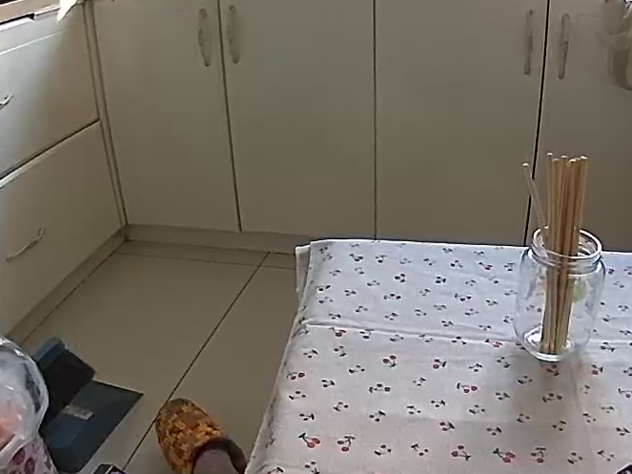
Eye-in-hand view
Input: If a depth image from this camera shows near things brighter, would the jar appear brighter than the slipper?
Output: yes
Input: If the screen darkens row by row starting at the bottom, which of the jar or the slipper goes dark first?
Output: the slipper
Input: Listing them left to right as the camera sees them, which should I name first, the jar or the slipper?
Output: the slipper
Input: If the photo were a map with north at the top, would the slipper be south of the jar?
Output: yes
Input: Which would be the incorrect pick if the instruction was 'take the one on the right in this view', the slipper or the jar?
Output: the slipper
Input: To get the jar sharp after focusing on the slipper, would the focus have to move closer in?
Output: yes
